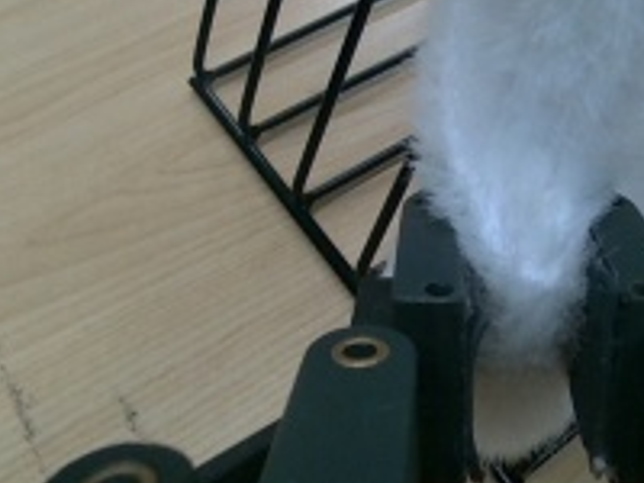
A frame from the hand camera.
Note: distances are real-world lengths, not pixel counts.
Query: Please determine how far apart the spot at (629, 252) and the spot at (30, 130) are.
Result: 20.5 cm
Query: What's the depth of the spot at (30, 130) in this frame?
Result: 23.6 cm
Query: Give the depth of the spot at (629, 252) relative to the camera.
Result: 8.0 cm
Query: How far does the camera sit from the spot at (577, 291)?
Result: 8.7 cm
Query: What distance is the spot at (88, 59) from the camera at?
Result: 25.1 cm
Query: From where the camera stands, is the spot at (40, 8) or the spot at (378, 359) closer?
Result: the spot at (378, 359)
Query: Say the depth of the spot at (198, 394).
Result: 18.3 cm
